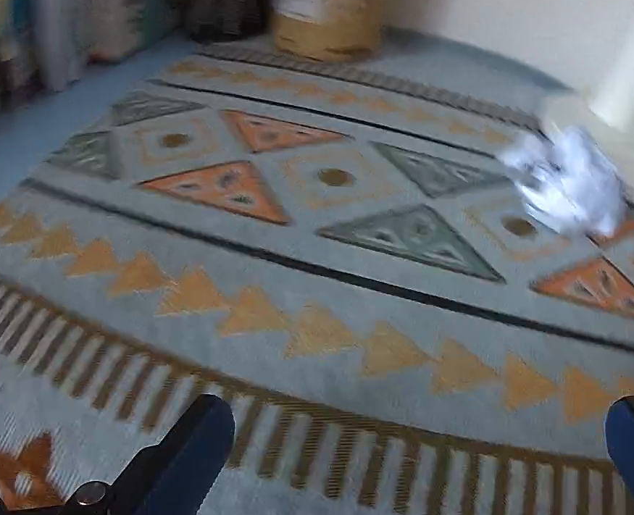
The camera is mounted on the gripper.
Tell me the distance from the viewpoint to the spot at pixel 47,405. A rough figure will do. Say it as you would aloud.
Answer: One hundred thirty-two millimetres
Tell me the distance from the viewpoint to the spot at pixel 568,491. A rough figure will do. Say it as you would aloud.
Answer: One hundred seventeen millimetres
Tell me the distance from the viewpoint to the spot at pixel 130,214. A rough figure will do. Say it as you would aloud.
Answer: Two hundred one millimetres
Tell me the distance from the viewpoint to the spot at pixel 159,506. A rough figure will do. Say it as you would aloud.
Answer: Seventy-one millimetres
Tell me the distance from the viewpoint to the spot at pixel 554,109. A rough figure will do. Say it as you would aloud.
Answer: Two hundred eighty-eight millimetres
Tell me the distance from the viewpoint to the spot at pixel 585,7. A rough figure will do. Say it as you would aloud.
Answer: Two hundred ninety-six millimetres
